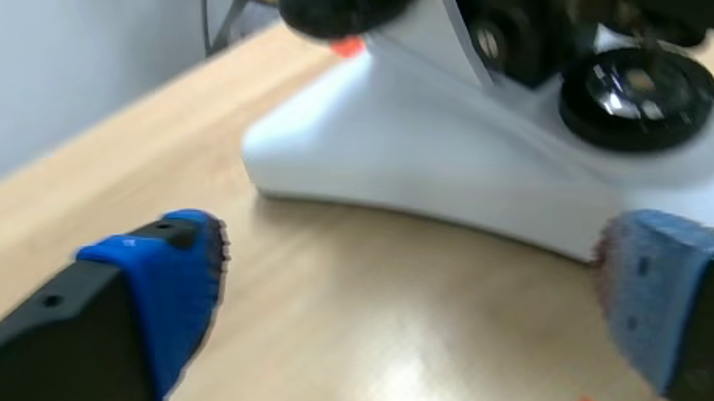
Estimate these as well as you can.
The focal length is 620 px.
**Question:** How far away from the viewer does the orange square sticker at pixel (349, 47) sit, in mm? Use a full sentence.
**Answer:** The camera sees the orange square sticker at pixel (349, 47) at a depth of 473mm.

